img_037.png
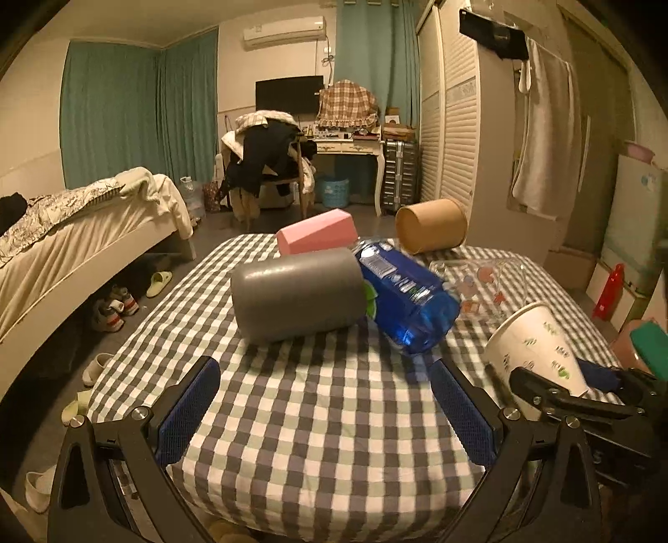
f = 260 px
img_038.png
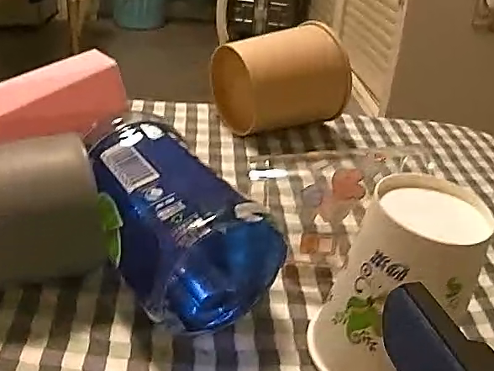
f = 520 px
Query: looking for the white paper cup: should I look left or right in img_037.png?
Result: right
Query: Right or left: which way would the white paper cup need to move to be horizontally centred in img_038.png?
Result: left
